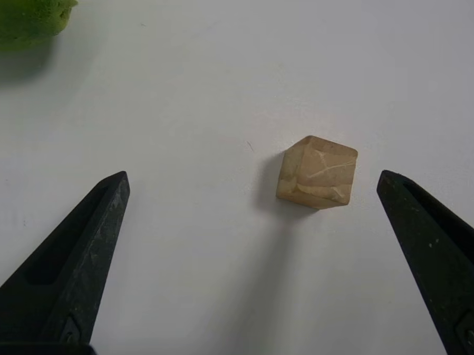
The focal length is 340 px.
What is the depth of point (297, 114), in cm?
17.5
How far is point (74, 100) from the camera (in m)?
0.156
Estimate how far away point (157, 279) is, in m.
0.151
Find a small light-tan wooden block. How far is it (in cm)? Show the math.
Pixel: (316, 173)
Opposite edges: (281, 165), (353, 181)
Size in the image = √((353 - 281)² + (181 - 165)²) = 74 px
Actual size ≈ 3.4 cm
Depth = focal length · actual size / size in the image = 340 · 3.4 / 74 = 15.6 cm
